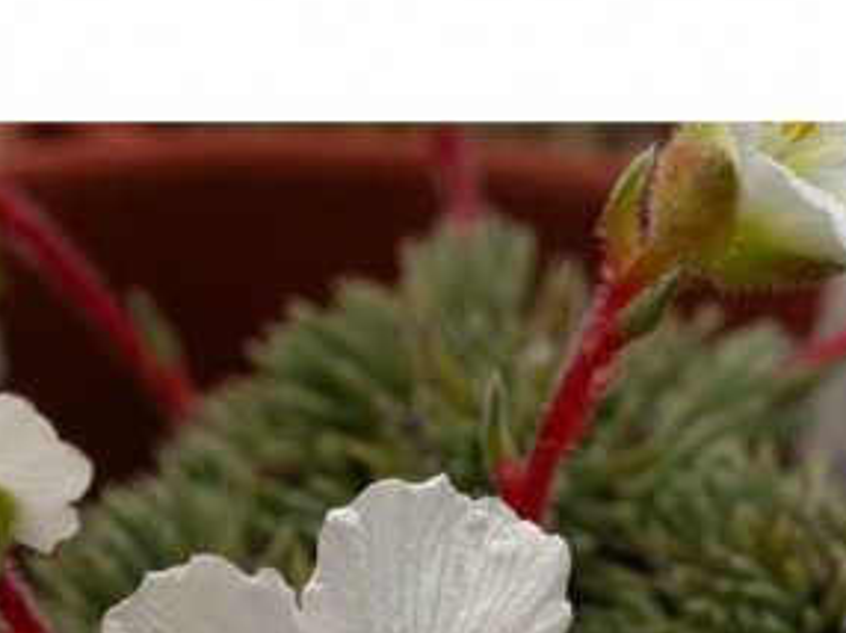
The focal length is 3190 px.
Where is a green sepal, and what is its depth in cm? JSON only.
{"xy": [625, 211], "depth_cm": 13.0}
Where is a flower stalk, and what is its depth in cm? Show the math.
Pixel: (578, 388)
Edges: (516, 513), (643, 252)
Size in pixels = sqrt((643 - 516)^2 + (513 - 252)^2) = 290 px
Real size ≈ 1.2 cm
Distance from the camera = focal length * real size / size in pixels = 3190 * 1.2 / 290 = 13.2 cm
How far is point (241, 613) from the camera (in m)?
0.121
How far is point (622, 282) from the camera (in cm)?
13.1
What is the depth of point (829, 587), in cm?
14.8
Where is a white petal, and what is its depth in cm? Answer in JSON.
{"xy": [433, 616], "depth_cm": 12.1}
